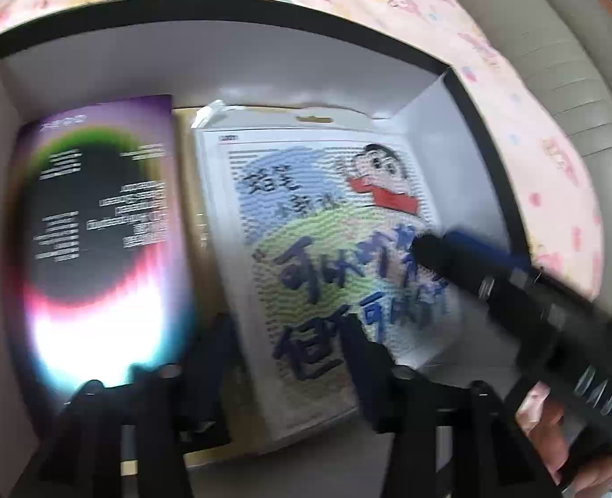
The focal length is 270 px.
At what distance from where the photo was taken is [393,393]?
7.3cm

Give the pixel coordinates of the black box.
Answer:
[224,5]

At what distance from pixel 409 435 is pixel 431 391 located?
23 mm

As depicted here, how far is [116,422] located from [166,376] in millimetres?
23

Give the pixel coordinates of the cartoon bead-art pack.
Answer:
(322, 249)

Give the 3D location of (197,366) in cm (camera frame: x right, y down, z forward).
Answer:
(-3.5, 3.8, 7.8)

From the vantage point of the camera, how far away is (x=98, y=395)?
57 millimetres

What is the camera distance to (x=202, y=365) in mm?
78

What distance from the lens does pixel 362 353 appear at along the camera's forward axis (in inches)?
3.55

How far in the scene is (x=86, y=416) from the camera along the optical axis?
1.89 inches

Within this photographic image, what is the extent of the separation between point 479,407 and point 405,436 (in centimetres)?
3.0

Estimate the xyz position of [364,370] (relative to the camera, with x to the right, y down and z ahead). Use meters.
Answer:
(0.020, 0.040, 0.083)

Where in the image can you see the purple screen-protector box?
[100,236]

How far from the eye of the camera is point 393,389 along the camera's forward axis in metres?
0.074

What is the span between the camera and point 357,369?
89 mm

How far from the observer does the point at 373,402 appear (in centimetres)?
6.9

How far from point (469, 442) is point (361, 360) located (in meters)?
0.048
